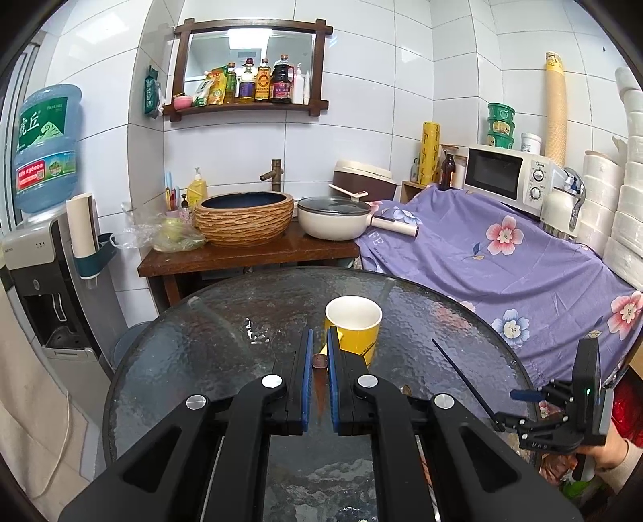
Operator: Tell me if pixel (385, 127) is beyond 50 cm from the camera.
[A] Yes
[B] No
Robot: A
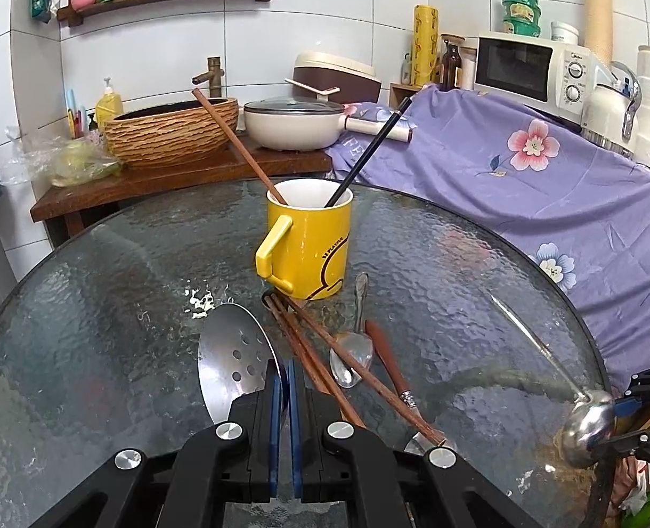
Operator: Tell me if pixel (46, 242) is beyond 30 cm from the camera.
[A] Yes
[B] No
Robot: A
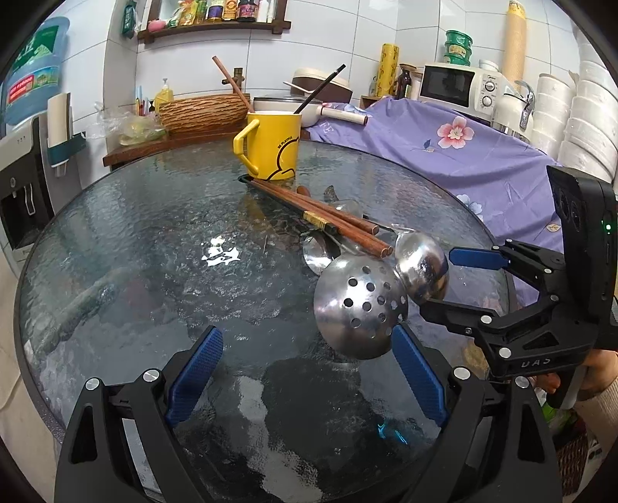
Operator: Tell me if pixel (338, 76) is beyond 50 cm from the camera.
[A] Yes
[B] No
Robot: A
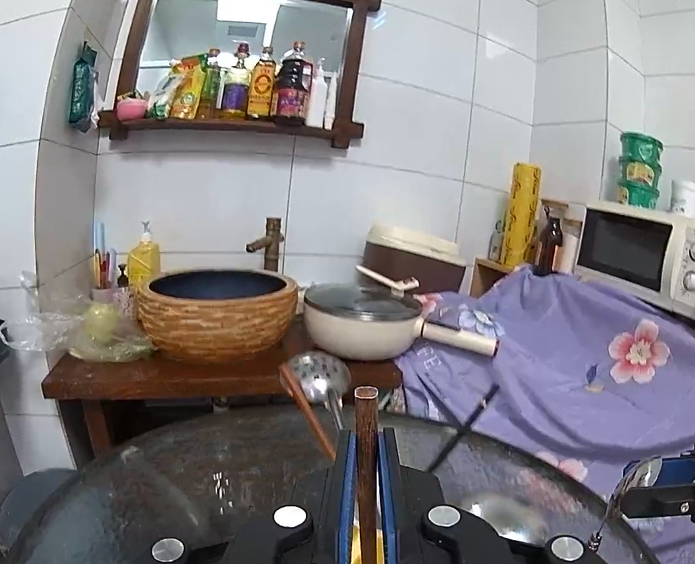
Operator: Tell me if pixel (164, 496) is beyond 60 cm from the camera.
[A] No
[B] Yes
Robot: A
